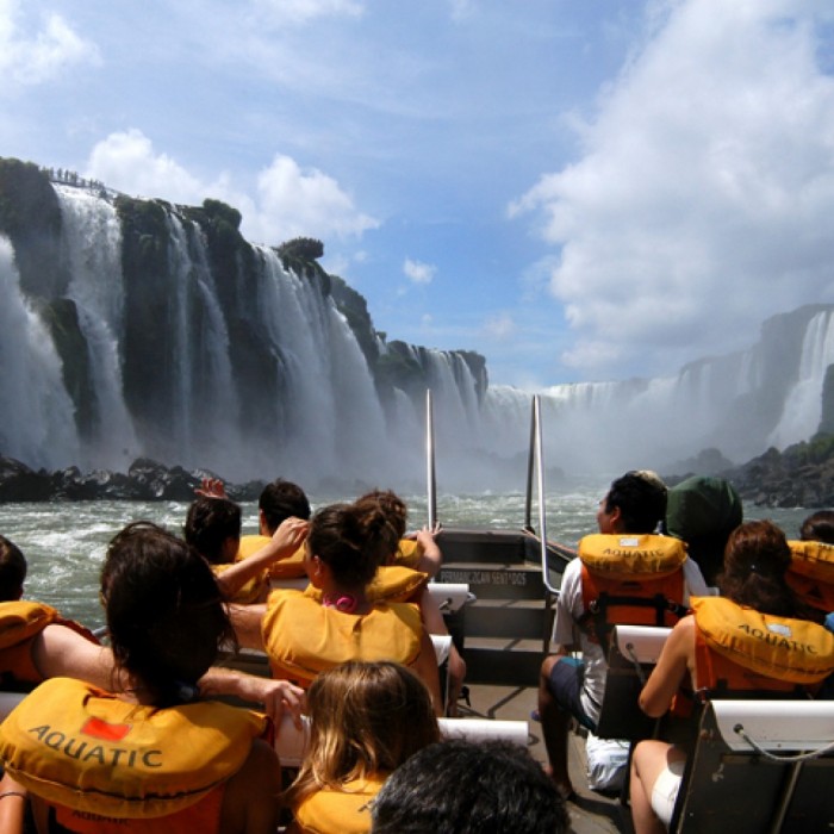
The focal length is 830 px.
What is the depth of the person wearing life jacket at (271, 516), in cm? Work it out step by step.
Edge pixels: (275, 480), (275, 580)
Real size ≈ 37.6 cm
Size in the image = 580 − 480 = 100 px
Depth = focal length × real size / size in the image = 830 × 37.6 / 100 = 312.1 cm
